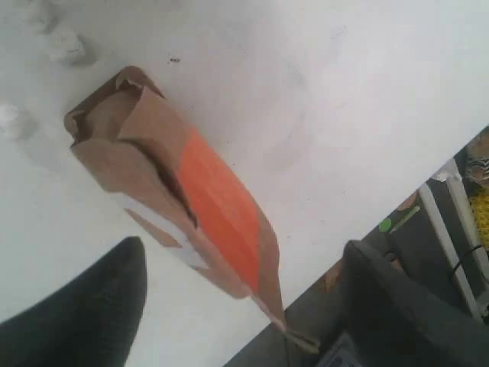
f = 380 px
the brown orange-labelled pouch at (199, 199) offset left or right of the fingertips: left by 1.6 cm
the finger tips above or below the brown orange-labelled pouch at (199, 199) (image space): below
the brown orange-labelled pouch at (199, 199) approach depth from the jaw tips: 3.1 cm
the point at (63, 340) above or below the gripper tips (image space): below
